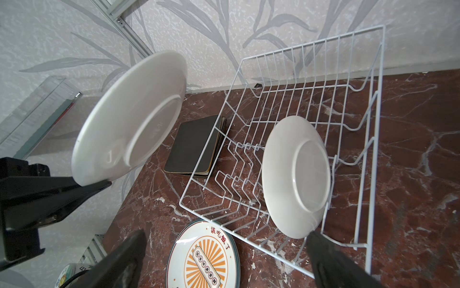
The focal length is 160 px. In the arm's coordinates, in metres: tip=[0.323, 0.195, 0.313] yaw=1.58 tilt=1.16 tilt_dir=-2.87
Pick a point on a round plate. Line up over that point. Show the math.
Round plate: pixel (131, 119)
Going straight down, the gripper lands at: (302, 258)
Offset right in the picture ≈ -0.085 m
Offset up in the picture ≈ 0.102 m
Picture right, in the arm's axes = (cos(yaw), sin(yaw)) = (cos(1.58), sin(1.58)) = (-0.009, 1.000)
Picture up, in the arm's axes = (-sin(yaw), cos(yaw)) = (-1.000, -0.009)
Move = offset right · picture right + offset up · picture up = -0.085 · (-0.009, 1.000) + 0.102 · (-1.000, -0.009) = (-0.101, -0.086) m
Goal = tip + move = (0.323, 0.195) + (-0.101, -0.086) = (0.222, 0.109) m
Length of the move = √((-0.101)² + (-0.086)²) = 0.133 m
Lined up before the move (within 0.02 m)? 0.133 ≥ 0.02, so no
